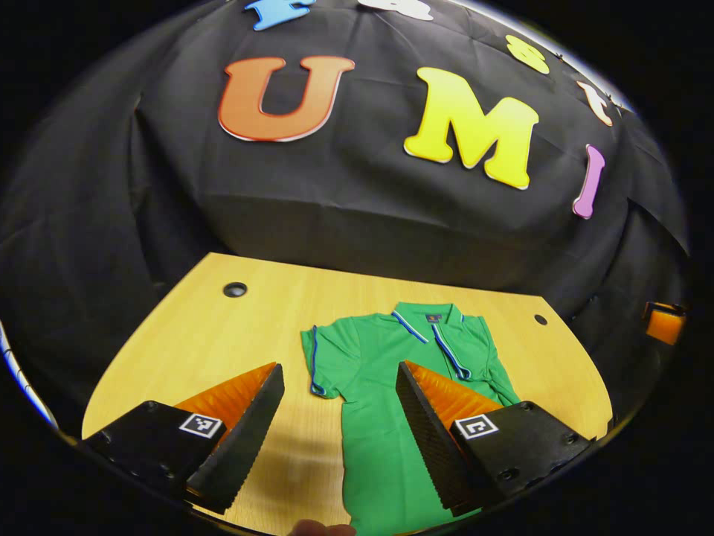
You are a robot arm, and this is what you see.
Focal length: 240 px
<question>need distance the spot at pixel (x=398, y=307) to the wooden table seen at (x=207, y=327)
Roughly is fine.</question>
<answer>35 centimeters</answer>
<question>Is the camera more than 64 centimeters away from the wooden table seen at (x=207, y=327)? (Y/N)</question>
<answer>N</answer>
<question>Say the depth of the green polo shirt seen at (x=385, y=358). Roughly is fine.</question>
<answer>34 centimeters</answer>
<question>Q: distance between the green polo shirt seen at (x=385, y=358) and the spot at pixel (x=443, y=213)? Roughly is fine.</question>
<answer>36 centimeters</answer>
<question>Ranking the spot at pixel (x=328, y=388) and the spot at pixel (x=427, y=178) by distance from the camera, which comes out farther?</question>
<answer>The spot at pixel (x=427, y=178)</answer>
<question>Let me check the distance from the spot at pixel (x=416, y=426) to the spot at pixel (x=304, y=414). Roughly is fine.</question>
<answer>20 centimeters</answer>
